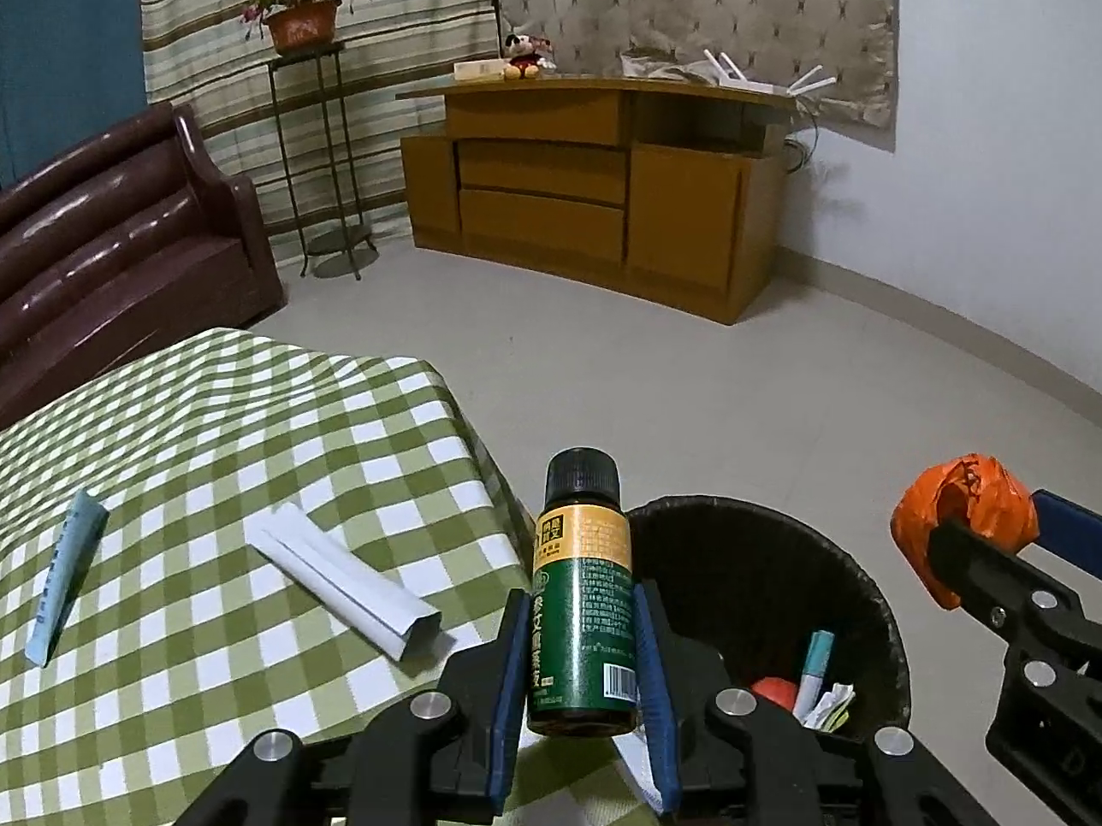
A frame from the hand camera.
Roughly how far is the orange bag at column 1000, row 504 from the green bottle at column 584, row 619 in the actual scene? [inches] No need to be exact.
5 in

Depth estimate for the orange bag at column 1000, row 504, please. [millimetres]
114 mm

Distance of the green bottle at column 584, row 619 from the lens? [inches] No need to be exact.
4 in

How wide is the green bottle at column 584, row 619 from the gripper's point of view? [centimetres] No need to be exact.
2 cm

